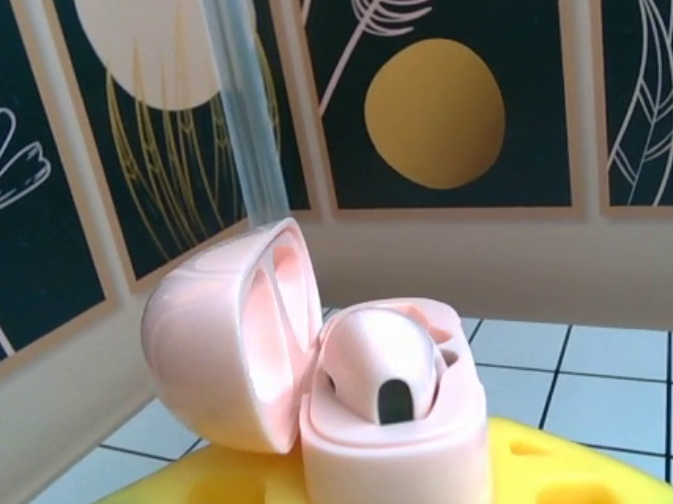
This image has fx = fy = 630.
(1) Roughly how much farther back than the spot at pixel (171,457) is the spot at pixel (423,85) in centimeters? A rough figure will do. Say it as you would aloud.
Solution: thirteen centimetres
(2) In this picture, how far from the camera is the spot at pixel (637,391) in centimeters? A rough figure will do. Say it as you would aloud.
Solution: fifty-four centimetres
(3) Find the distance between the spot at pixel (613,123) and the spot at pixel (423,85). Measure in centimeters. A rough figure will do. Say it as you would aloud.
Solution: twenty-two centimetres
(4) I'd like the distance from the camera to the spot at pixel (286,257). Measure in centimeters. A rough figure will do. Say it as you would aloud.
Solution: nine centimetres
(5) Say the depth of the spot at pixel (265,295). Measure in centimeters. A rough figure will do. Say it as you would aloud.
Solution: eight centimetres
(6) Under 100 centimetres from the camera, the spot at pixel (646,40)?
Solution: yes
